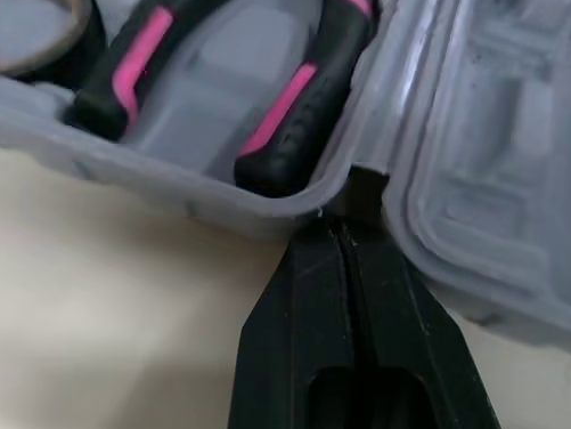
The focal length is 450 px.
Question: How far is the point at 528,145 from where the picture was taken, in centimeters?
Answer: 10.8 cm

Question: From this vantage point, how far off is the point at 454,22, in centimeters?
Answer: 11.4 cm

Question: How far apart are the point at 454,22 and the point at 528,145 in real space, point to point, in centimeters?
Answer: 3.7 cm

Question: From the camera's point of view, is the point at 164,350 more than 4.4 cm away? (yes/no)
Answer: Yes

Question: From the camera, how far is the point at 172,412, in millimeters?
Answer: 87 mm

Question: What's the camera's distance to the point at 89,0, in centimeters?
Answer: 11.4 cm

